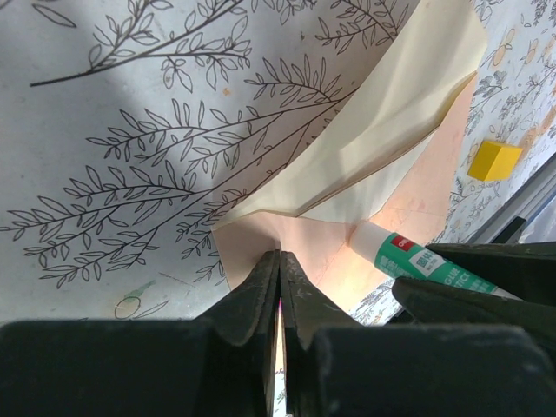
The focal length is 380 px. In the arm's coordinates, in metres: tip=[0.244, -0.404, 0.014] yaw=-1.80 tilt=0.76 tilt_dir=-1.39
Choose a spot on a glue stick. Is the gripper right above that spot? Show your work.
Glue stick: pixel (401, 258)
Spot straight below the gripper: (272, 255)
Error right in the picture ≈ 0.050 m
Error up in the picture ≈ -0.010 m
Picture right, in the arm's axes = (cos(yaw), sin(yaw)) = (cos(-1.80), sin(-1.80)) = (-0.227, -0.974)
Picture up, in the arm's axes = (-sin(yaw), cos(yaw)) = (0.974, -0.227)
Move = error right × picture right + error up × picture up = 0.050 × (-0.227, -0.974) + (-0.010) × (0.974, -0.227) = (-0.021, -0.046) m
Target = tip + move = (0.244, -0.404) + (-0.021, -0.046) = (0.223, -0.450) m
Distance to move = √((-0.021)² + (-0.046)²) = 0.051 m
Lined up (within 0.02 m)? 0.051 ≥ 0.02, so no
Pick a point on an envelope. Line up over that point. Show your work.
Envelope: pixel (371, 174)
Spot straight below the gripper: (272, 255)
Error right in the picture ≈ 0.055 m
Error up in the picture ≈ 0.019 m
Picture right, in the arm's axes = (cos(yaw), sin(yaw)) = (cos(-1.80), sin(-1.80)) = (-0.227, -0.974)
Picture up, in the arm's axes = (-sin(yaw), cos(yaw)) = (0.974, -0.227)
Move = error right × picture right + error up × picture up = 0.055 × (-0.227, -0.974) + 0.019 × (0.974, -0.227) = (0.006, -0.058) m
Target = tip + move = (0.244, -0.404) + (0.006, -0.058) = (0.250, -0.462) m
Distance to move = √(0.006² + (-0.058)²) = 0.058 m
Lined up before moving (within 0.02 m)? 0.058 ≥ 0.02, so no
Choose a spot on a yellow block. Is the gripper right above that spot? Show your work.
Yellow block: pixel (496, 158)
Spot straight below the gripper: (272, 255)
Error right in the picture ≈ 0.177 m
Error up in the picture ≈ -0.007 m, ignoring height (the point only appears above the landing spot because of the viewpoint)
Picture right, in the arm's axes = (cos(yaw), sin(yaw)) = (cos(-1.80), sin(-1.80)) = (-0.227, -0.974)
Picture up, in the arm's axes = (-sin(yaw), cos(yaw)) = (0.974, -0.227)
Move = error right × picture right + error up × picture up = 0.177 × (-0.227, -0.974) + (-0.007) × (0.974, -0.227) = (-0.047, -0.171) m
Target = tip + move = (0.244, -0.404) + (-0.047, -0.171) = (0.197, -0.575) m
Distance to move = √((-0.047)² + (-0.171)²) = 0.177 m
Lined up (within 0.02 m)? 0.177 ≥ 0.02, so no
